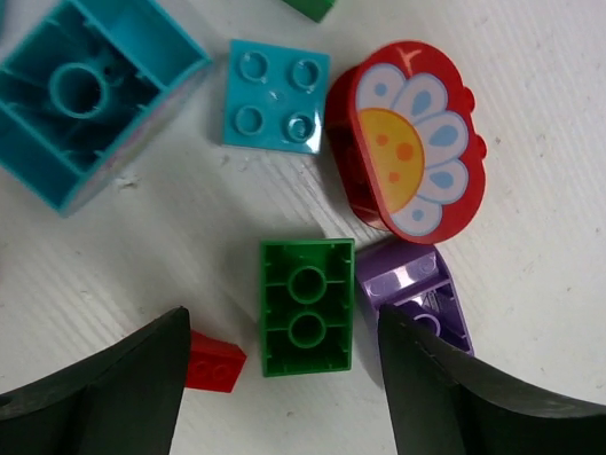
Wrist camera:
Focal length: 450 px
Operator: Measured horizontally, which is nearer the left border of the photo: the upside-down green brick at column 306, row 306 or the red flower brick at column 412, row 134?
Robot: The upside-down green brick
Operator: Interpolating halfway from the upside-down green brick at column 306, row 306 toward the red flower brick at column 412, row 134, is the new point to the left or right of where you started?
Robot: Right
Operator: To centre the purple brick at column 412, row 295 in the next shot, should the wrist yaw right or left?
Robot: Right
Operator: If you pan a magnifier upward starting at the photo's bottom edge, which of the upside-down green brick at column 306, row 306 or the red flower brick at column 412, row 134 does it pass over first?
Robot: The upside-down green brick
